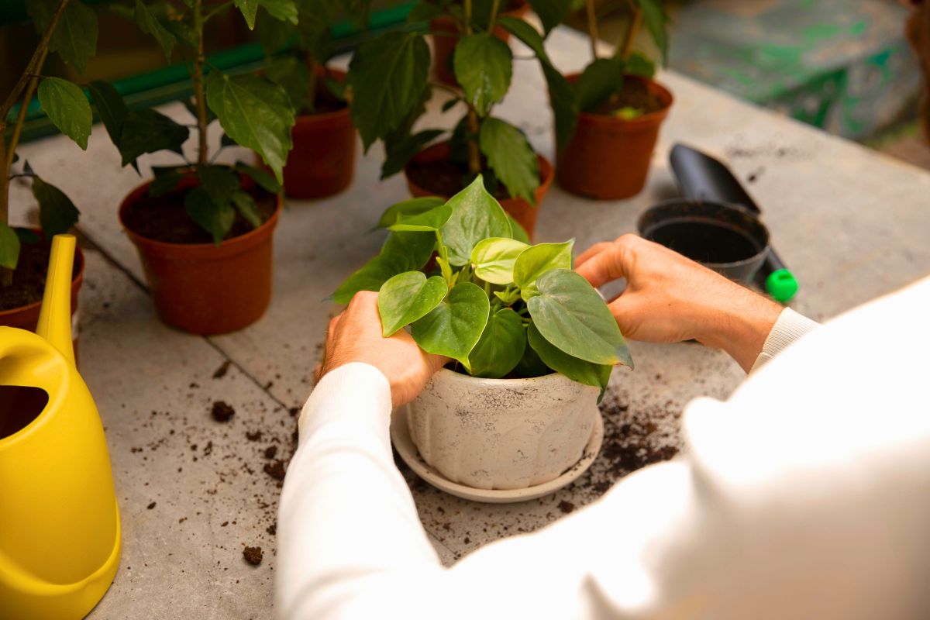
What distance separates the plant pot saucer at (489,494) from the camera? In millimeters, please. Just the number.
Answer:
1047
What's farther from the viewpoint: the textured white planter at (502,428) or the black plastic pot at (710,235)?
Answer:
black plastic pot
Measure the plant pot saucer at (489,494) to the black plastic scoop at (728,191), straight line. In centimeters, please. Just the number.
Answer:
55.7
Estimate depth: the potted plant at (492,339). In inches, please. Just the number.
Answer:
38.0
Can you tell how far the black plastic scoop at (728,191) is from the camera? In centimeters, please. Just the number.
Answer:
145.1
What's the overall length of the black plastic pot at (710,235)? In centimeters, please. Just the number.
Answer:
12.7
